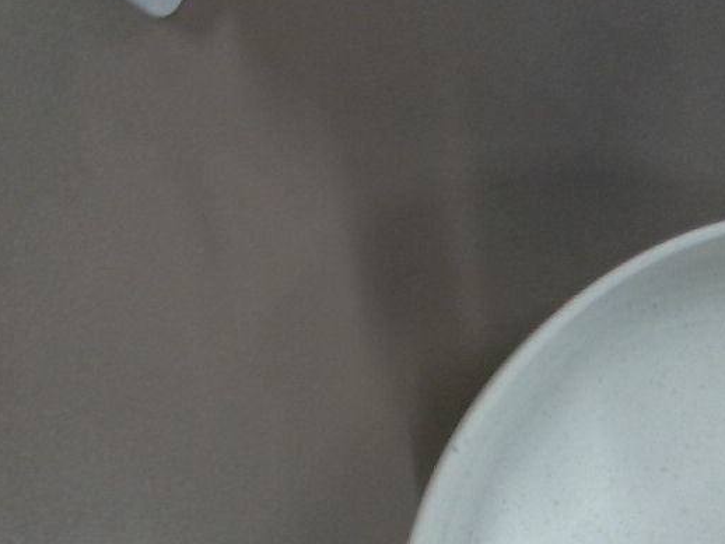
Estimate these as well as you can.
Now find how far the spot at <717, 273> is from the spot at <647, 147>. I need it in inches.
Approx. 1.6 in.

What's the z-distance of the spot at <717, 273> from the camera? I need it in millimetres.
Approx. 180 mm.

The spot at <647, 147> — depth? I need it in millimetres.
Approx. 186 mm.

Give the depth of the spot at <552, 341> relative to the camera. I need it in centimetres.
Approx. 17.7 cm.

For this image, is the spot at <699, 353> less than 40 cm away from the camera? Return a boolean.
True

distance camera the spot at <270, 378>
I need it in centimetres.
Approx. 18.0 cm.

